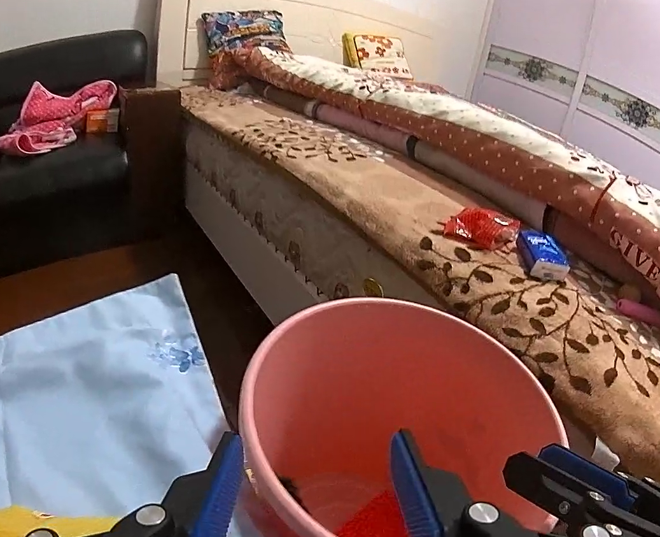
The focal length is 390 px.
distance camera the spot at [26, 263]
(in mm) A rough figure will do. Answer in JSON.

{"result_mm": 1040}

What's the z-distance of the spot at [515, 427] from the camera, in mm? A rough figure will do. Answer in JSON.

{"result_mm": 269}

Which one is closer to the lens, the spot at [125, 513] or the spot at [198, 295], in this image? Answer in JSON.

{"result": "spot at [125, 513]"}

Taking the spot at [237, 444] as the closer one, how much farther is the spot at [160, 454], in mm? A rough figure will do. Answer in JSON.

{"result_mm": 90}

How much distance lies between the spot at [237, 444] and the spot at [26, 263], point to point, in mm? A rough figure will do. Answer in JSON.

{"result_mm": 1367}

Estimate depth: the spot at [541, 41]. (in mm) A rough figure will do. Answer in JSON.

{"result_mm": 2180}

